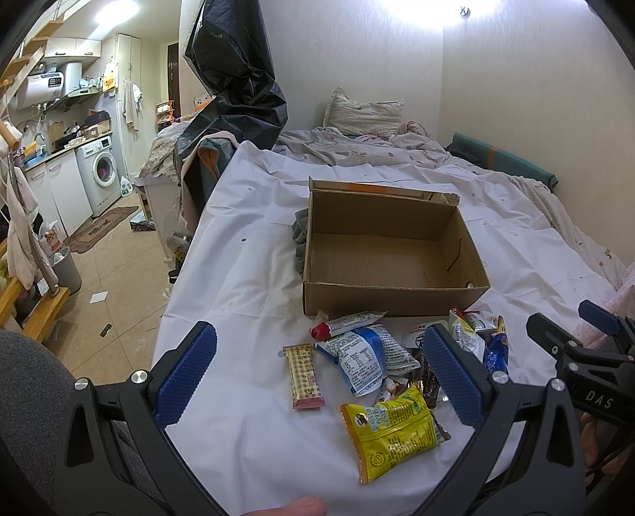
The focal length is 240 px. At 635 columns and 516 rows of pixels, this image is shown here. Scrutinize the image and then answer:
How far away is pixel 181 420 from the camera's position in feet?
0.68

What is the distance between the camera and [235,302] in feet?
1.24

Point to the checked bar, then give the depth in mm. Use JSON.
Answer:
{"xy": [303, 375], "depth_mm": 269}

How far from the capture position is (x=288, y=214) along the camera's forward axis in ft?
2.05

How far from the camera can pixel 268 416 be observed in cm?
23.0

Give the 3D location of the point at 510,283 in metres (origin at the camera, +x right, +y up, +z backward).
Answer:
(0.414, -0.063, -0.408)

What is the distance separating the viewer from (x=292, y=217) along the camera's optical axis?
0.62 m

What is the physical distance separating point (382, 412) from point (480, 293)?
0.772 feet

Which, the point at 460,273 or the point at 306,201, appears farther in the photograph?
the point at 306,201

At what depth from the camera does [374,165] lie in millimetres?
1026

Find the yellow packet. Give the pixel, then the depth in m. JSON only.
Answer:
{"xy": [392, 429], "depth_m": 0.191}

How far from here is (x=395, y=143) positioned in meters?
1.26

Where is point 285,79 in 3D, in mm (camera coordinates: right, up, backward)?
(-236, 1239, -1399)

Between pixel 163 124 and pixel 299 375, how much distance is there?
393.9 centimetres

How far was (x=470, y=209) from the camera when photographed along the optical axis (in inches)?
26.62

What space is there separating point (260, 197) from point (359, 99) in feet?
4.70

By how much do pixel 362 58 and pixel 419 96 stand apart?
55.7 cm

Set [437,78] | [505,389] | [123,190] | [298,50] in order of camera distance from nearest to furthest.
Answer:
[505,389] → [298,50] → [437,78] → [123,190]

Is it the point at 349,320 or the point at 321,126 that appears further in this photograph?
the point at 321,126
